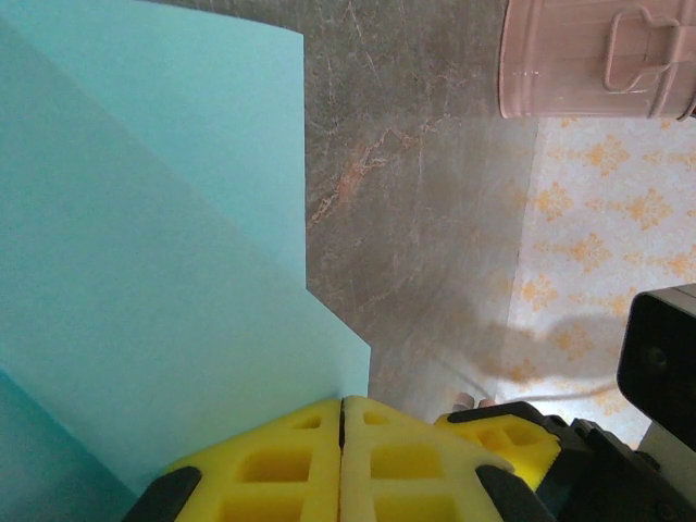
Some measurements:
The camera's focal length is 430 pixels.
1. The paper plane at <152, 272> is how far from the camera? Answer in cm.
about 5.5 cm
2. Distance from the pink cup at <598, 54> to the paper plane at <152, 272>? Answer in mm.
about 301 mm
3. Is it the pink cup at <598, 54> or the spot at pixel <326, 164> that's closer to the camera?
the spot at pixel <326, 164>
